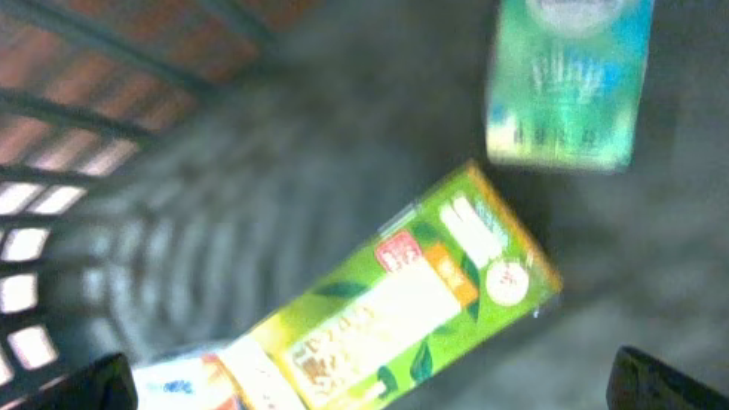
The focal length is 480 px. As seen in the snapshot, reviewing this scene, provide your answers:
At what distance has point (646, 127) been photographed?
197 mm

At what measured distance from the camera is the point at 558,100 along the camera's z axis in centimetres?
18.3

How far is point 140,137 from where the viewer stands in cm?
22.8

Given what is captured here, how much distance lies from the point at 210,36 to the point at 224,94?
1.52 inches

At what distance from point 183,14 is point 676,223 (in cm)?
21.2

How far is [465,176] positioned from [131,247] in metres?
0.178

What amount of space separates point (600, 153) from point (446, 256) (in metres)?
0.070

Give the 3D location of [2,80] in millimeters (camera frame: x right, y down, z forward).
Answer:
(-116, -40, 156)

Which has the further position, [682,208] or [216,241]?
[216,241]

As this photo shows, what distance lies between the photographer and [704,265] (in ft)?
0.638

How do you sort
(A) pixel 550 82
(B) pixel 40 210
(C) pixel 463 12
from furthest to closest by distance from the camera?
(B) pixel 40 210 > (C) pixel 463 12 > (A) pixel 550 82

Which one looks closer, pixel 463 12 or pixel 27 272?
pixel 463 12

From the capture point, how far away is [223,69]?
22.0cm

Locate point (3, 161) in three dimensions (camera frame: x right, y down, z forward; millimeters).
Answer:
(-140, -17, 189)

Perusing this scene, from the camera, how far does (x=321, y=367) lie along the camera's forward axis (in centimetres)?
19.7

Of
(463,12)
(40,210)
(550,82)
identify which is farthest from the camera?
(40,210)

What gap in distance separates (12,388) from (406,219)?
0.201m

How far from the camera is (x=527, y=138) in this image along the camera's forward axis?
0.186 m

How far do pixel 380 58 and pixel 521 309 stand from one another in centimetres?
12.5

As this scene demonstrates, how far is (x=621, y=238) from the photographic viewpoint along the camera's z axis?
7.92 inches

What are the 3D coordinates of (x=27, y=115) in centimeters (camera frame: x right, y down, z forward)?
(-12.1, -3.2, 17.5)

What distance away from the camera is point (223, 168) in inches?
9.51

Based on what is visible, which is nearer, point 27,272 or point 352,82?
point 352,82
